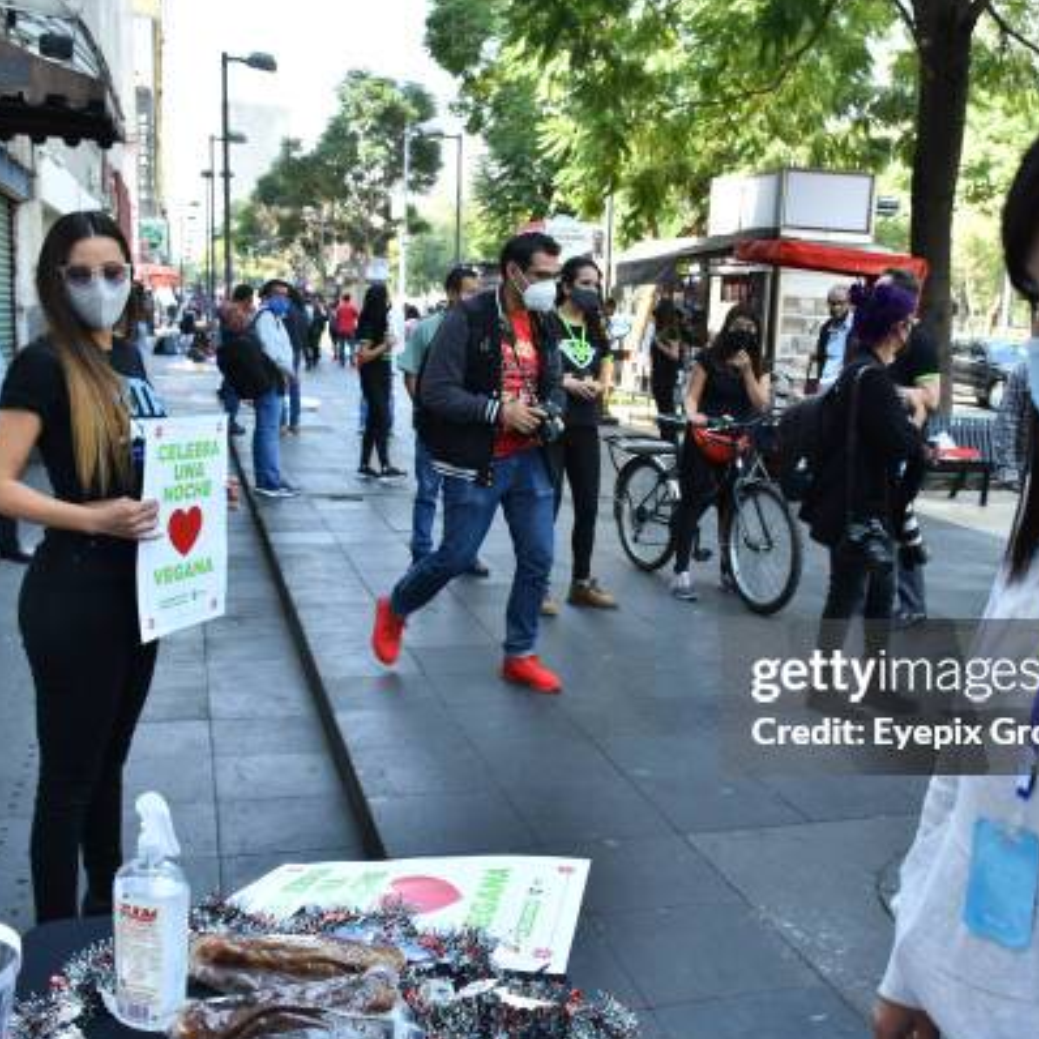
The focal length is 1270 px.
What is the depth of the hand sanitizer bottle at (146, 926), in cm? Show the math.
Edge pixels: (151, 791), (151, 1032)
Real size ~ 35.9 cm
Size in pixels = 1032 - 791 = 241 px
Distance = focal length * real size / size in pixels = 1270 * 35.9 / 241 = 189.2 cm
